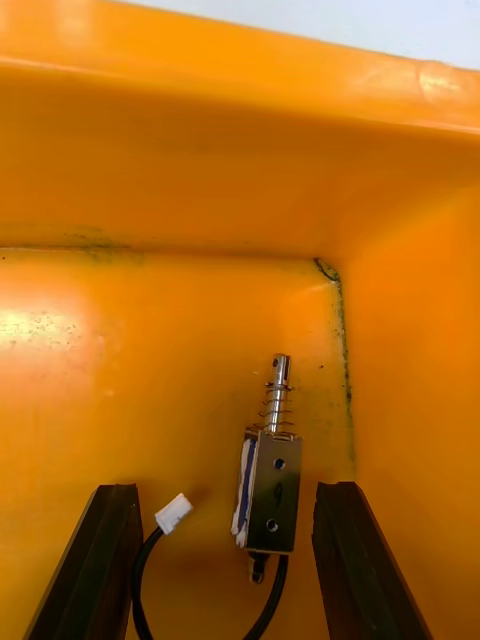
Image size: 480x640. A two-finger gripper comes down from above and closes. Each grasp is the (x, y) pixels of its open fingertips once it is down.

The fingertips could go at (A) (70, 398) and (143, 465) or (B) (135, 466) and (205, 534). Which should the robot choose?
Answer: B

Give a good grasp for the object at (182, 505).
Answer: [[119, 479], [198, 544]]

